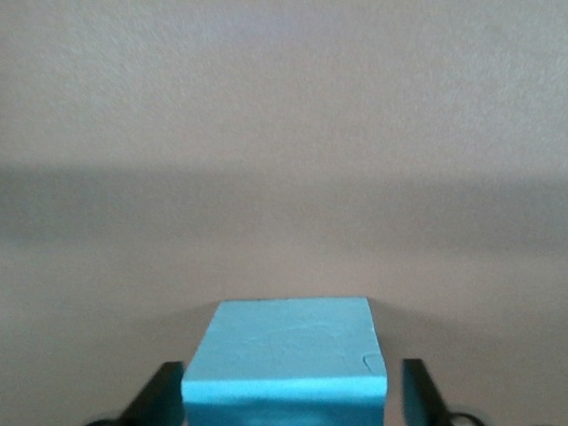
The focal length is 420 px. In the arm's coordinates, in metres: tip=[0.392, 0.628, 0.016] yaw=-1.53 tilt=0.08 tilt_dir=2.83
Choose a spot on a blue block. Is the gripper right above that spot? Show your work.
Blue block: at (285, 388)
Where the gripper would land: (295, 369)
Offset right in the image: about 0.001 m
Offset up in the image: about 0.017 m (as if seen from straight overhead; perspective puts the point's pixel below the landing spot)
Image right, in the arm's axes = (cos(yaw), sin(yaw)) = (cos(-1.53), sin(-1.53)) = (0.041, -0.999)
Image up, in the arm's axes = (-sin(yaw), cos(yaw)) = (0.999, 0.041)
Move = offset right * image right + offset up * image up = 0.001 * (0.041, -0.999) + 0.017 * (0.999, 0.041) = (0.017, 0.000) m
New position = tip + move = (0.392, 0.628) + (0.017, 0.000) = (0.409, 0.628) m
Length of the move = sqrt(0.017^2 + 0.000^2) = 0.017 m
Lined up (within 0.02 m)? 0.017 < 0.02, so yes
